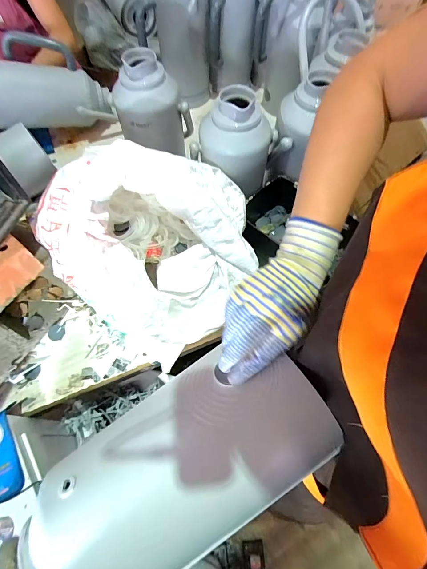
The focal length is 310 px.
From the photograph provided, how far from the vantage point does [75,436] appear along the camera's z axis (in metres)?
0.85

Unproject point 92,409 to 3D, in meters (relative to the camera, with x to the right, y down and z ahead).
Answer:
(-0.334, 0.345, 0.851)

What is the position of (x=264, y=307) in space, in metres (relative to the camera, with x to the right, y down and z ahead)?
(0.049, 0.022, 0.294)

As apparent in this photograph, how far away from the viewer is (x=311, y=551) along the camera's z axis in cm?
105.6

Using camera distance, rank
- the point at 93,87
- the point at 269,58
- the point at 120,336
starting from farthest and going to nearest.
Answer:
the point at 269,58 → the point at 93,87 → the point at 120,336

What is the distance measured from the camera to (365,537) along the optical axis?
19.7cm

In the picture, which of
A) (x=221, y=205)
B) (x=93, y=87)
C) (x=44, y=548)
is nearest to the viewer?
(x=44, y=548)

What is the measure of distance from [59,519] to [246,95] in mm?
748

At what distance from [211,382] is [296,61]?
1.22 m

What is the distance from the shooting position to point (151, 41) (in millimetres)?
1381

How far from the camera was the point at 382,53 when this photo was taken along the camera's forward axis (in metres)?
0.28

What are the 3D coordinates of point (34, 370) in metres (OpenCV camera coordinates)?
(-0.417, 0.200, 0.715)

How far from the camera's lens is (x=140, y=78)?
69.0cm

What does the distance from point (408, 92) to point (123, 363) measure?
2.277ft

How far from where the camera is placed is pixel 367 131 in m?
0.29

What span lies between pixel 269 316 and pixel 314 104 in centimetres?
57.5

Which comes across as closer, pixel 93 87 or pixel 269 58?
pixel 93 87

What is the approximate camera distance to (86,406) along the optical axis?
887mm

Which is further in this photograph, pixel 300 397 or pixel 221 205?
pixel 221 205

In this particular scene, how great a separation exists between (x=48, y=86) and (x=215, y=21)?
58.3 cm

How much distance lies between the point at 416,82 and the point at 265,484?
38.2cm

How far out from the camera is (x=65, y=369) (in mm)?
722

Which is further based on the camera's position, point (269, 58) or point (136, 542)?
point (269, 58)
